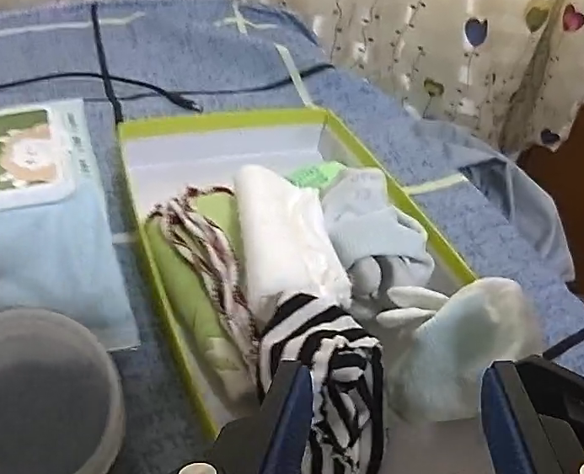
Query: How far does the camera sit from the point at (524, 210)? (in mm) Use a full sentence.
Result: The point at (524, 210) sits 717 mm from the camera.
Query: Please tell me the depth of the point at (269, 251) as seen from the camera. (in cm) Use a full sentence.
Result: The point at (269, 251) has a depth from the camera of 21.2 cm.
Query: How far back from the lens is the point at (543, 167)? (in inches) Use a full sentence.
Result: The distance between the lens and the point at (543, 167) is 38.6 in.
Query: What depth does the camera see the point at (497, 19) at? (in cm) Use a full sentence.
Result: Relative to the camera, the point at (497, 19) sits at a depth of 72.8 cm.
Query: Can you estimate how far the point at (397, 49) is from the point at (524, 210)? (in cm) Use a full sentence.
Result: The actual distance between the point at (524, 210) and the point at (397, 49) is close to 32.2 cm.
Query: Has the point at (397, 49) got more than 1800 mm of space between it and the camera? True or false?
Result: False.
